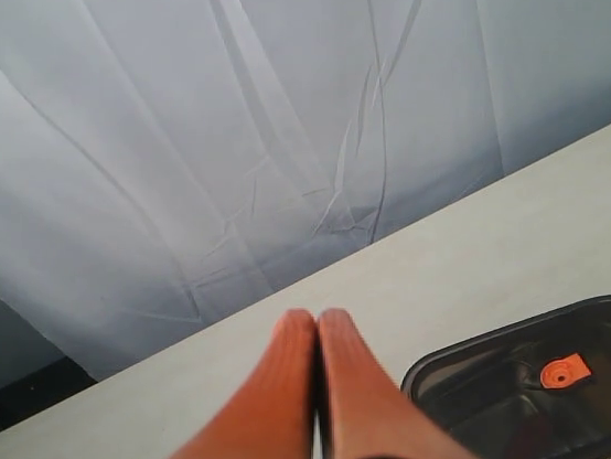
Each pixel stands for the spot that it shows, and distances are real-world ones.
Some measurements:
Q1. What distance is there between point (185, 188) and point (556, 114)?
A1. 554 mm

Q2. Please report the distance between the lens and point (282, 458).
A2. 66 mm

Q3. Would you say point (33, 163) lies more than 300 mm from where the camera is? (Y/N)
A3. Y

Q4. Need the farther of point (185, 188) and point (556, 114) from the camera.
A4. Point (556, 114)

Q5. Estimate depth: point (221, 59).
A5. 613 mm

